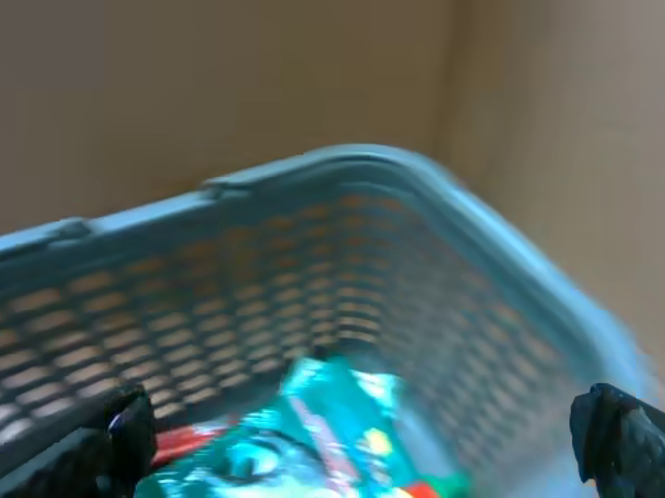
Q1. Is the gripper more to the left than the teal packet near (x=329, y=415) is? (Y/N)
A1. N

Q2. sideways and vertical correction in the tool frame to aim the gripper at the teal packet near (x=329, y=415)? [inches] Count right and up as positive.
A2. (-1.7, -10.8)

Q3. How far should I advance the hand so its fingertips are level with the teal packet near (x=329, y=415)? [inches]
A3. 10.2

